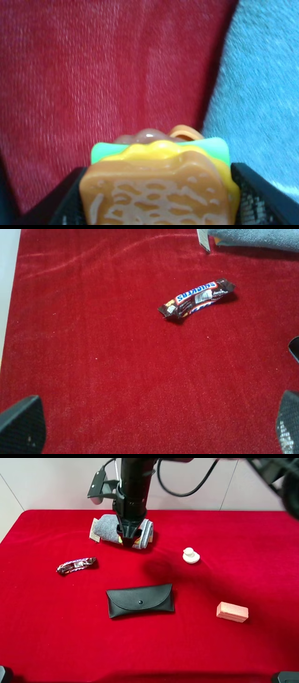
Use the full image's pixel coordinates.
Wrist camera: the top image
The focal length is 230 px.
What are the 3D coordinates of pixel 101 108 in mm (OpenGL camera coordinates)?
(-44, -4, -216)

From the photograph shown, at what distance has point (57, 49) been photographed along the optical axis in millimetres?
201

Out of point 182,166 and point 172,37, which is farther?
point 172,37

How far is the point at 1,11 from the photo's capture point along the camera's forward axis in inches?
7.46

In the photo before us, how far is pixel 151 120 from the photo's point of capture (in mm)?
225

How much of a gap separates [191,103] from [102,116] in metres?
0.085

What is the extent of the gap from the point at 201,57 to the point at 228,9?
0.047 m

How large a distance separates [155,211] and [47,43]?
171 mm

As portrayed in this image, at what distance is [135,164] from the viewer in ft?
0.279

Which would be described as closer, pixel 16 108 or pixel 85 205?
pixel 85 205

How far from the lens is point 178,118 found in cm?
22.7

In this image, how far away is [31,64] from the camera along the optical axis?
0.659 ft

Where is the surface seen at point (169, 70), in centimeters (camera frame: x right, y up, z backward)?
(1.9, 3.1, -21.7)

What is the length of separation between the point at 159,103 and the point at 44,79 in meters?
0.104

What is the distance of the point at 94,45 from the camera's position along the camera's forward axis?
20.5 cm

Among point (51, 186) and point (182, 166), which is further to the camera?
point (51, 186)

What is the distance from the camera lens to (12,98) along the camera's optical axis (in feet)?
0.669
